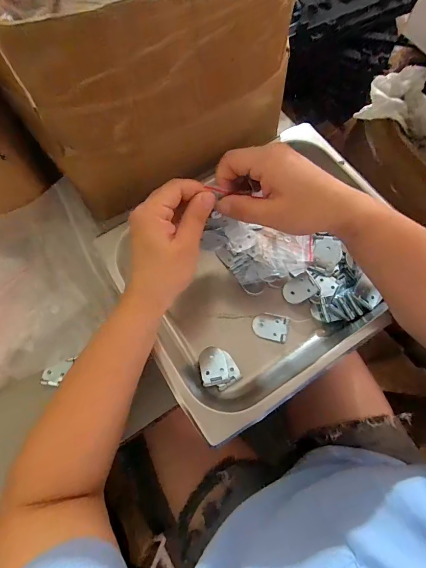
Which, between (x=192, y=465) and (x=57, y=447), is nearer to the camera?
(x=57, y=447)

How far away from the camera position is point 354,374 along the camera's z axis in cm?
51.6

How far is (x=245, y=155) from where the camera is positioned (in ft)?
0.846

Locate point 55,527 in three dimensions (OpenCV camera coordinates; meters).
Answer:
(-0.133, 0.206, 0.262)

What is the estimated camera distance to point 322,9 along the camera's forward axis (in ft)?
1.739

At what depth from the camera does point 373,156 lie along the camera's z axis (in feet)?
1.691

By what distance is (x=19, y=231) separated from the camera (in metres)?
0.359

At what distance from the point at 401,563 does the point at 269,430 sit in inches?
14.20

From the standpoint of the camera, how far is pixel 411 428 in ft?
3.092

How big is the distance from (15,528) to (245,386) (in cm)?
23.6

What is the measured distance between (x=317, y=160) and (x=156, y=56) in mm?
231

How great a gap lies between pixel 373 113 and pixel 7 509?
2.086ft

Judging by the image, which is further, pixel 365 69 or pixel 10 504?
pixel 365 69

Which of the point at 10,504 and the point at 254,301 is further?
the point at 254,301

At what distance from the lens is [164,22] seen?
255mm

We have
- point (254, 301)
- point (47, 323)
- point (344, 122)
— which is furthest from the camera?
point (344, 122)

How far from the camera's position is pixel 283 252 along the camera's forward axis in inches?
15.83

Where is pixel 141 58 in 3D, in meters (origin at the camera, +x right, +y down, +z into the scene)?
(-0.061, -0.192, 0.265)

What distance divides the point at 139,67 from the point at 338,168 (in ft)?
0.845

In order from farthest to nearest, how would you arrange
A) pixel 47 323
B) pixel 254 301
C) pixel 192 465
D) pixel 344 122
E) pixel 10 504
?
pixel 344 122, pixel 192 465, pixel 254 301, pixel 47 323, pixel 10 504

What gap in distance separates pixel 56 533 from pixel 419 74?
729 mm

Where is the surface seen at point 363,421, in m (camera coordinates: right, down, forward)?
(0.234, 0.212, 0.481)

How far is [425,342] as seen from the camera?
303 millimetres
